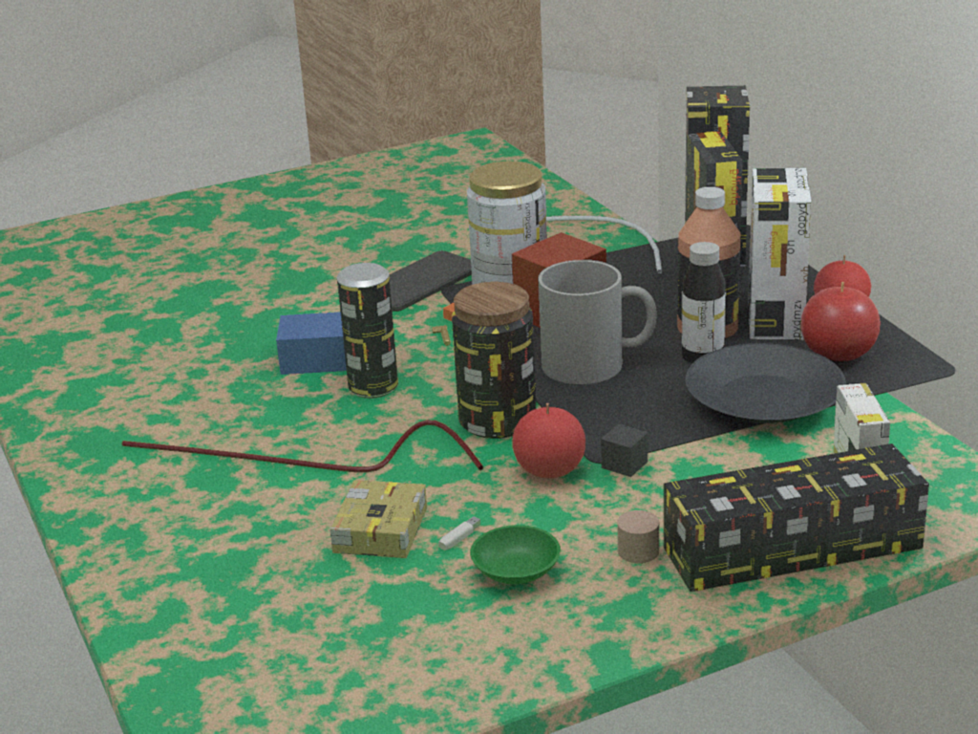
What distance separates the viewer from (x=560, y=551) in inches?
53.72

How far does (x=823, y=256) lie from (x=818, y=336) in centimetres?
57.9

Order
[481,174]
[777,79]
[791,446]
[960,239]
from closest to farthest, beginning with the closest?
[791,446] < [481,174] < [960,239] < [777,79]

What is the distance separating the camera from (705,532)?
4.312 ft

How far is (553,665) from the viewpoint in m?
1.264

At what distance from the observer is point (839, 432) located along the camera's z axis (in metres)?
1.485

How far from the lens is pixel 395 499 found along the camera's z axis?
1.440m

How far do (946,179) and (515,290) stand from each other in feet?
2.178

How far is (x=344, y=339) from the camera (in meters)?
1.642

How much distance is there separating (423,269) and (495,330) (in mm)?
418

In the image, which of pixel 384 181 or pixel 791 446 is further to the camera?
pixel 384 181

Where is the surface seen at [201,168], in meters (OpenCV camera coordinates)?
(-0.835, -0.575, 4.635)

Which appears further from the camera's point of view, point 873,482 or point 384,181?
point 384,181

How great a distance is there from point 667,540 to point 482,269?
1.791 ft

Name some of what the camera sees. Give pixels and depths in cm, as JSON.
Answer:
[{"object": "box", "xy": [794, 516], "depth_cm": 132.8}, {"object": "plate", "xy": [765, 381], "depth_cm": 164.0}]

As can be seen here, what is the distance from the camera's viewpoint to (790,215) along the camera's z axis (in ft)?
5.444

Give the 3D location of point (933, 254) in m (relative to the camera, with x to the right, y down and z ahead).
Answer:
(0.552, -0.139, 1.985)

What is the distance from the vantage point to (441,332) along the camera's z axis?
1.779 meters
